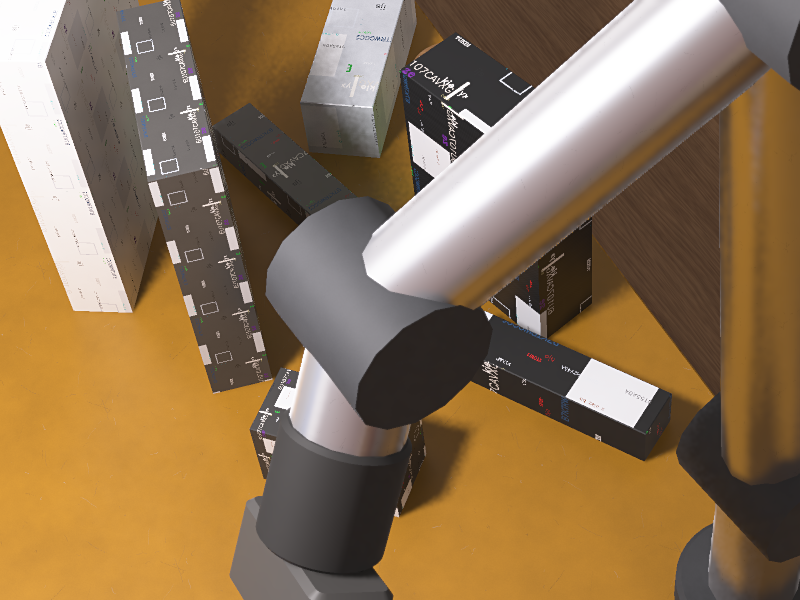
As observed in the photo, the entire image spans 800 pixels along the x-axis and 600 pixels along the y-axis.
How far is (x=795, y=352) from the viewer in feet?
3.090

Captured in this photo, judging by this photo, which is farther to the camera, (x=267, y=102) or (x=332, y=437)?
(x=267, y=102)

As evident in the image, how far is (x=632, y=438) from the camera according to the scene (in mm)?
1325

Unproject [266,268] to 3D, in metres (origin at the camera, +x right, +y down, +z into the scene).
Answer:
(-0.121, -0.028, 1.503)

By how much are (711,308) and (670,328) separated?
69 mm

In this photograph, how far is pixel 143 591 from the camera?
51.53 inches

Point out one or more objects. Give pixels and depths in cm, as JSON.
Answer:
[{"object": "box", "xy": [574, 389], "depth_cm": 134.2}]

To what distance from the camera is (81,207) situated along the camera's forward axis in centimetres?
137.4

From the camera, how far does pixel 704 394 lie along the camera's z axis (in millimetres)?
1377

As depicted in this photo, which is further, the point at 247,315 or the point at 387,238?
the point at 247,315

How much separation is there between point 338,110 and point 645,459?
1.442 ft

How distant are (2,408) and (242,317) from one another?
0.793 feet

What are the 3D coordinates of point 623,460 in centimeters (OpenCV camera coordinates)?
(18.1, 13.0, 134.4)

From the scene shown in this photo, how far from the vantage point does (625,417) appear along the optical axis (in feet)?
4.335

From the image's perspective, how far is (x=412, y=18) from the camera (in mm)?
1661

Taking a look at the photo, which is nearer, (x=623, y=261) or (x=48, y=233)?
(x=48, y=233)

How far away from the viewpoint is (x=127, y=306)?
1.477m

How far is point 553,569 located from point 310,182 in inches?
17.15
